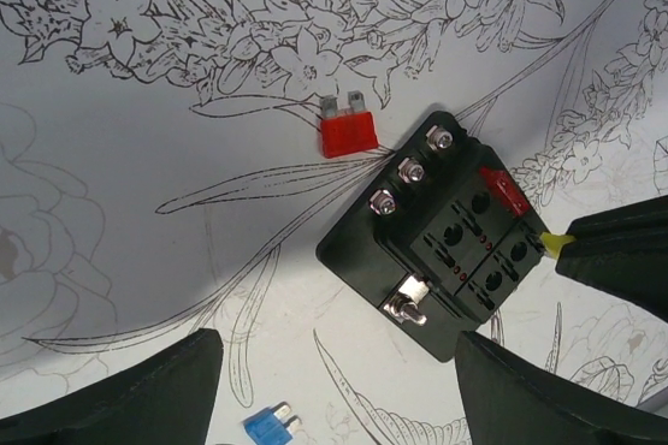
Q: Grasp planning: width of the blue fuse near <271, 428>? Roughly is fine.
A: 2 cm
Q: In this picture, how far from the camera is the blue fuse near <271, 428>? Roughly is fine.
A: 19 cm
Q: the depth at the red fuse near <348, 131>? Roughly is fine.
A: 16 cm
